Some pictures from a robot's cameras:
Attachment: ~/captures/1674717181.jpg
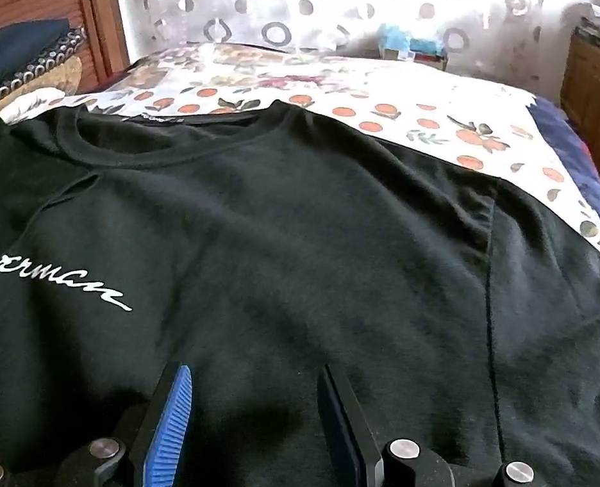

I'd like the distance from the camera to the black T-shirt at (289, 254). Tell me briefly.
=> Looks like 0.183 m.
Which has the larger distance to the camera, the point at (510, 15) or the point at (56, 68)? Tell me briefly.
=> It would be the point at (510, 15).
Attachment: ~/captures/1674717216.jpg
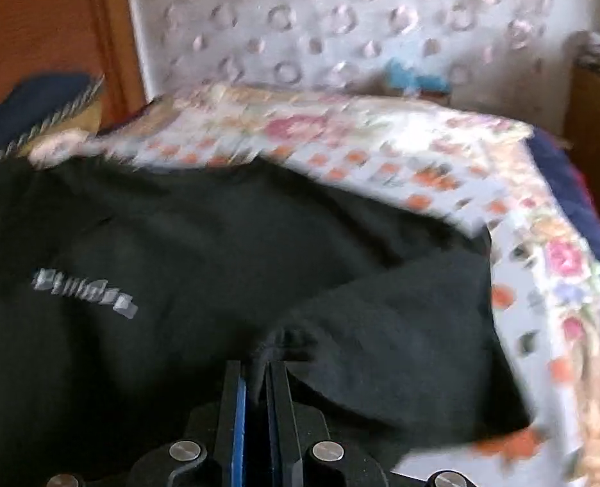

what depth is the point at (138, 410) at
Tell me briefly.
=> Approximately 0.163 m.
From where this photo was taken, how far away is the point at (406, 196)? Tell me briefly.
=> Close to 0.331 m.
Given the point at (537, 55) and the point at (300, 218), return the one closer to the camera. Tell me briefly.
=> The point at (300, 218).
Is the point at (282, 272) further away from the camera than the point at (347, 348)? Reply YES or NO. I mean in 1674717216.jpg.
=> YES
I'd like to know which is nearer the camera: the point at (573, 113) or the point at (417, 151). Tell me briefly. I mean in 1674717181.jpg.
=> The point at (417, 151), it seems.
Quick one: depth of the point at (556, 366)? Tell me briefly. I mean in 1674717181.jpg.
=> 0.135 m.
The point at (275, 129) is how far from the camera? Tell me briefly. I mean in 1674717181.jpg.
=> Depth: 0.276 m.
